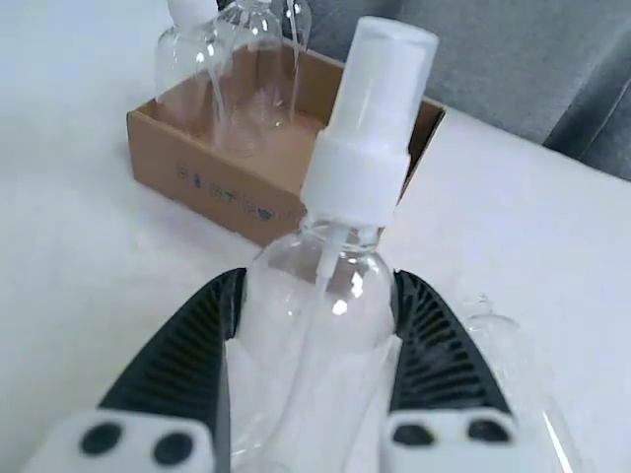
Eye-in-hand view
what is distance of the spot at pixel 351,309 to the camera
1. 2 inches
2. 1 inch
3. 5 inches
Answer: 3.
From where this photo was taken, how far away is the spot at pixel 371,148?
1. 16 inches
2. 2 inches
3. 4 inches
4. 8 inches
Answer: 3.
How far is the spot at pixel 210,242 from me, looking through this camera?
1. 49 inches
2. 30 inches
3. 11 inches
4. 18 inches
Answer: 3.
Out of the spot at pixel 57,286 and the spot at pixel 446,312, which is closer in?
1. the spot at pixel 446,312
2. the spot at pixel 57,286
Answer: 1.
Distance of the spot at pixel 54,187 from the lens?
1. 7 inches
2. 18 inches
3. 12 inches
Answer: 3.
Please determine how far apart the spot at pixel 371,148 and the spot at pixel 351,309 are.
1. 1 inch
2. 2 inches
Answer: 2.
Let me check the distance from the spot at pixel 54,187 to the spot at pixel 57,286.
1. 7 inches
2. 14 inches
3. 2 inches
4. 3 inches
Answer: 4.
